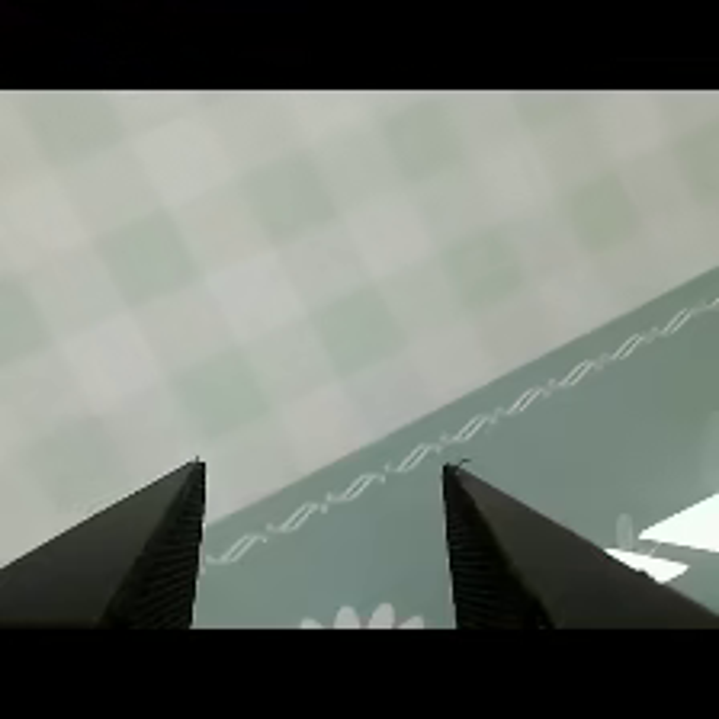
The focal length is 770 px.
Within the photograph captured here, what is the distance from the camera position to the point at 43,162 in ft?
1.210

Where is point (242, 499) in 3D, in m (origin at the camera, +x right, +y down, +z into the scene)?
(-0.047, 0.065, 0.395)

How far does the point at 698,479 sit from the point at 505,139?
0.227 m

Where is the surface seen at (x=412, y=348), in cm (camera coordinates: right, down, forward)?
(4.1, -1.2, 41.1)

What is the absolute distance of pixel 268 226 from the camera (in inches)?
15.49

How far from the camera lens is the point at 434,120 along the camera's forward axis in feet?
1.356

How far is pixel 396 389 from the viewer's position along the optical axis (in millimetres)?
410

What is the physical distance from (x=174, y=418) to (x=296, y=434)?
0.205 ft

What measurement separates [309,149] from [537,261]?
0.139 meters

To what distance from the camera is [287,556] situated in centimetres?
40.3

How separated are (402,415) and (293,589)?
108mm

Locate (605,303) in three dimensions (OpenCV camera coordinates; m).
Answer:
(0.152, -0.039, 0.435)

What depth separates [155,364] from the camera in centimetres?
38.3

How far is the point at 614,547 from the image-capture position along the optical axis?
0.442 meters

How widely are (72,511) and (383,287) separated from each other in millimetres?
194

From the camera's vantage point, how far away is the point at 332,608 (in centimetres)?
41.0

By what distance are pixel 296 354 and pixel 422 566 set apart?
134 millimetres

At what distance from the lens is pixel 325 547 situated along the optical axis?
406 mm
